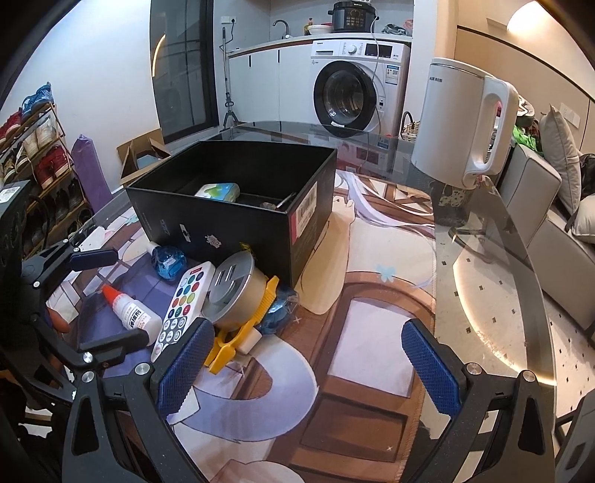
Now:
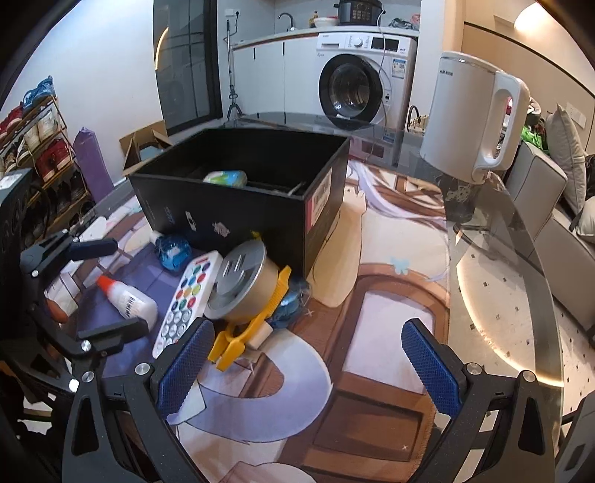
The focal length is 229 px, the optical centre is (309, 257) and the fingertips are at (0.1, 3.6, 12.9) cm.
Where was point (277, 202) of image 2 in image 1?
[264, 216]
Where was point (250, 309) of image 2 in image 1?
[240, 316]
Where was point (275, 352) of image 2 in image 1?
[264, 357]
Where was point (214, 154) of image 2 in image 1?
[208, 166]
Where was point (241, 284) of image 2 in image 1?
[231, 292]
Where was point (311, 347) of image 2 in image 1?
[298, 352]
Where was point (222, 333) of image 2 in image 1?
[215, 339]
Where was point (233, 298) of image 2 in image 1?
[224, 306]
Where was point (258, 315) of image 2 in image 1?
[247, 322]
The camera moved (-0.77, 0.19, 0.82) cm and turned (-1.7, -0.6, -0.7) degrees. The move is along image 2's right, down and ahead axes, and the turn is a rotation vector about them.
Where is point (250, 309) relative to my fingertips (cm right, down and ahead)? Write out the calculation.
In image 1: (240, 316)
Lens distortion: small
With the camera's turn undone = (240, 316) rotated by (1.7, 0.6, 0.7) degrees = (242, 308)
Disparity in x = 242 - 250 = -8 px, too small to triangulate
Depth by eye ≈ 12.3 cm
Right of the camera ≈ -3.3 cm
Down from the camera ≈ 2.9 cm
Offset = (right, down, depth) - fingertips = (-3.3, 2.9, 12.3) - (0.1, 3.6, 12.9) = (-3.4, -0.7, -0.6) cm
Would closing now pinch that exact spot? maybe
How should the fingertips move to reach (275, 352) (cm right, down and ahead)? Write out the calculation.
In image 1: (264, 357)
Lens distortion: small
With the camera's turn undone = (264, 357) rotated by (1.7, 0.6, 0.7) degrees = (266, 348)
Disparity in x = 266 - 275 = -9 px, too small to triangulate
Depth by eye ≈ 13.3 cm
Right of the camera ≈ -2.1 cm
Down from the camera ≈ 6.0 cm
Offset = (right, down, depth) - fingertips = (-2.1, 6.0, 13.3) - (0.1, 3.6, 12.9) = (-2.2, 2.4, 0.4) cm
Would closing now pinch that exact spot? no
